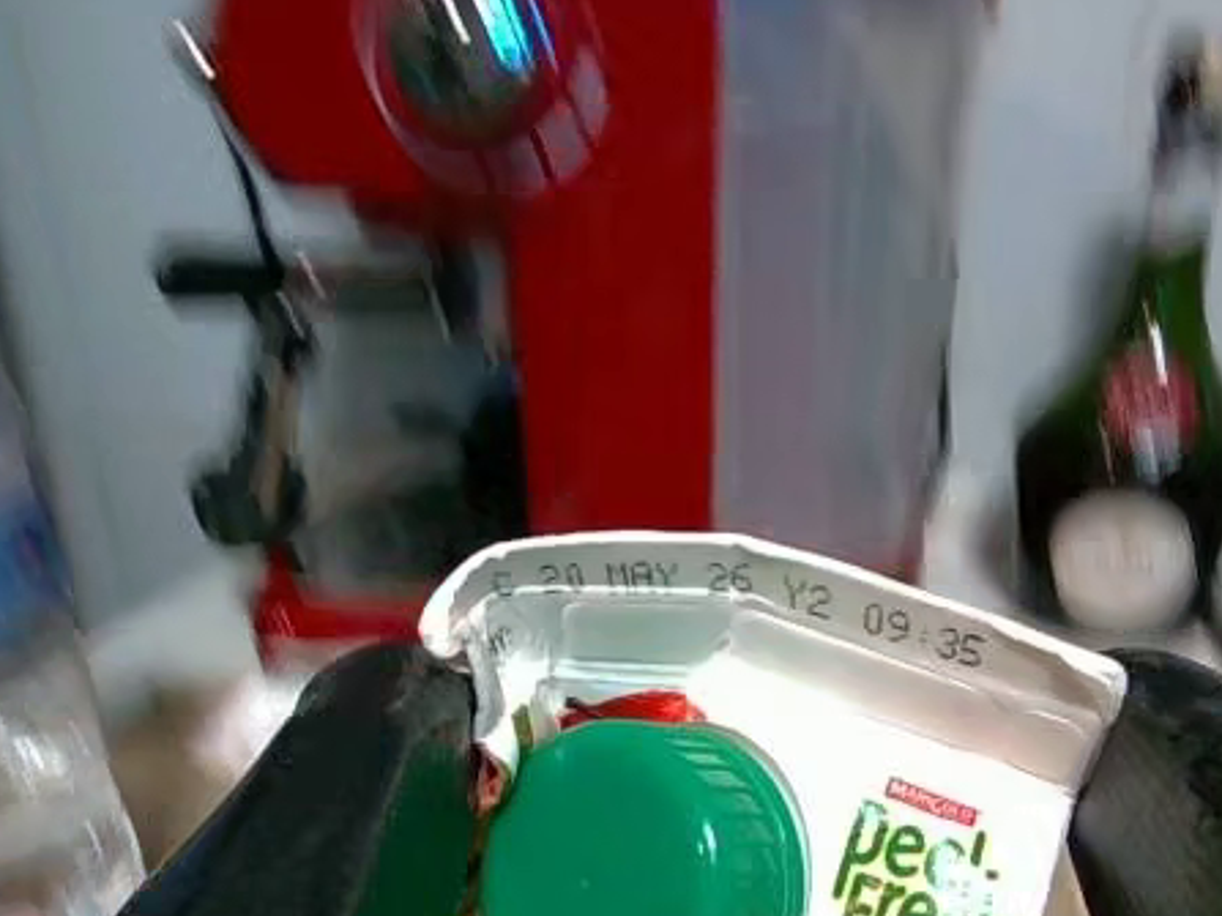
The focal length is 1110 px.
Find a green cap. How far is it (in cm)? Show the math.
Location: (638, 887)
Edge pixels: (479, 891), (807, 891)
Span in the image = 807 - 479 = 328 px
Actual span ≈ 2.6 cm
Distance from the camera = focal length · actual span / span in the image = 1110 · 2.6 / 328 = 8.8 cm
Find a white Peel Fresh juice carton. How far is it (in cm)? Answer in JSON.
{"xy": [919, 887], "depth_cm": 9.0}
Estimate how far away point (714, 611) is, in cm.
10.0
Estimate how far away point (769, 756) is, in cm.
9.3
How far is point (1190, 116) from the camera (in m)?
0.414
